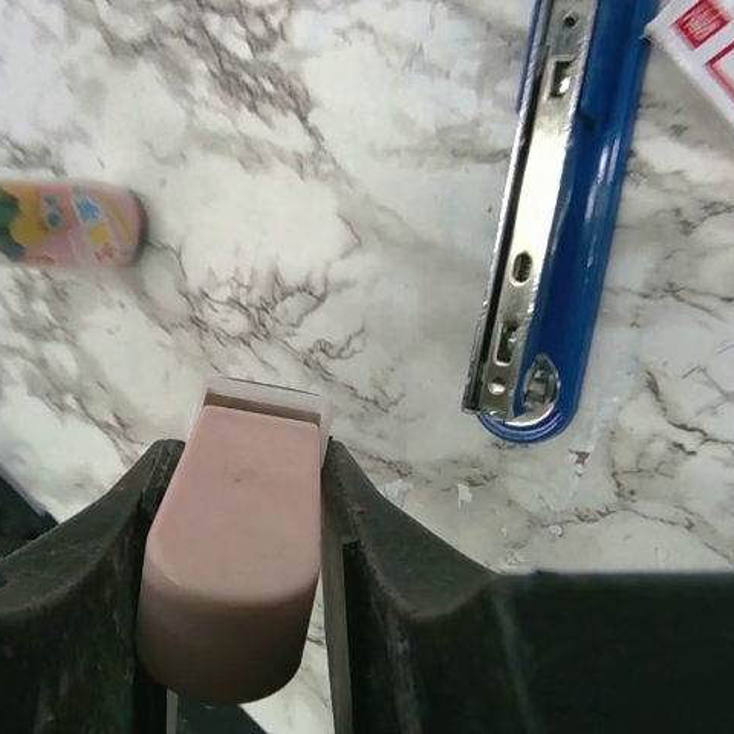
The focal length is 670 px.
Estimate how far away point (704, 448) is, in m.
0.20
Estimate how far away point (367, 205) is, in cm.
26.9
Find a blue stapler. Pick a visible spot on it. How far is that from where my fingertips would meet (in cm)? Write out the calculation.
Where the fingertips would meet: pixel (253, 455), depth ≈ 14.9 cm
Blue stapler: pixel (586, 60), depth ≈ 18.4 cm
Forward = object depth - fingertip depth = 18.4 - 14.9 = 3.5 cm
Right of the fingertips ≈ 9.2 cm
Down from the fingertips ≈ -10.6 cm
Total distance = √(forward² + right² + down²) = √(3.5² + 9.2² + (-10.6)²) = 14.5 cm
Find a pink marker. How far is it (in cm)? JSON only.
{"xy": [64, 222], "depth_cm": 31.8}
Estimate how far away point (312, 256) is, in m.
0.29
